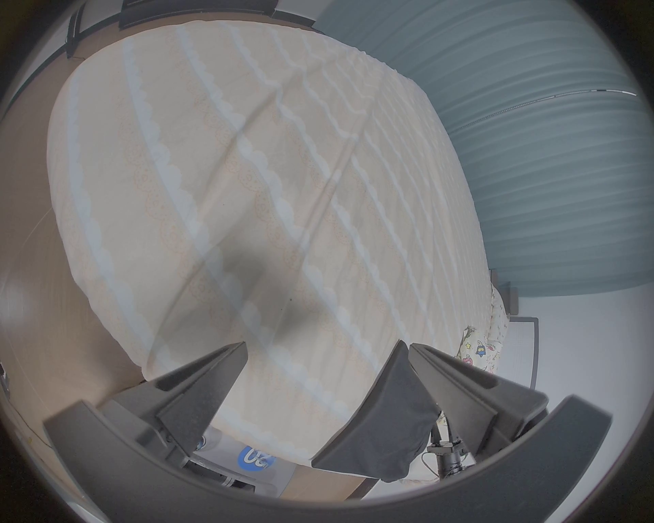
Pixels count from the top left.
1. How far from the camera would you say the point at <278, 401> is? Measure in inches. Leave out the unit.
5.4
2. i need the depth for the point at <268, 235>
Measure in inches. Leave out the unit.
5.8
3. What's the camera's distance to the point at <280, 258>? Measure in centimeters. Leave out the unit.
15.2
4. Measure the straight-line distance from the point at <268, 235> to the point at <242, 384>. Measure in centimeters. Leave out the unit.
12.9
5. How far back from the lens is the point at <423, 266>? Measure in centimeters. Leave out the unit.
31.6
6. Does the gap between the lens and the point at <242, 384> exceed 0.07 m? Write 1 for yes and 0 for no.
1
